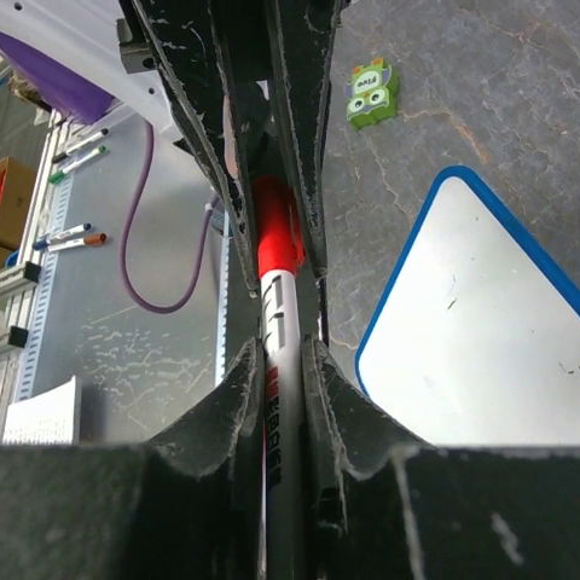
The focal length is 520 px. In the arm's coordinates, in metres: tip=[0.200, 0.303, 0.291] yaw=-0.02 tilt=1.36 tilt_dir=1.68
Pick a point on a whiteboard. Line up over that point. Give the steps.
Whiteboard: at (497, 365)
Going straight down, the gripper lands at: (501, 458)
Offset right in the image ≈ 0.028 m
Offset up in the image ≈ 0.033 m
Image right, in the arm's axes = (cos(yaw), sin(yaw)) = (cos(-0.02), sin(-0.02)) = (1.000, -0.020)
Image up, in the arm's axes = (-sin(yaw), cos(yaw)) = (0.020, 1.000)
Move = offset right × image right + offset up × image up = 0.028 × (1.000, -0.020) + 0.033 × (0.020, 1.000) = (0.029, 0.032) m
Target = tip + move = (0.200, 0.303) + (0.029, 0.032) = (0.229, 0.335) m
Length of the move = √(0.029² + 0.032²) = 0.043 m
Lined up already (within 0.02 m)? 0.043 ≥ 0.02, so no
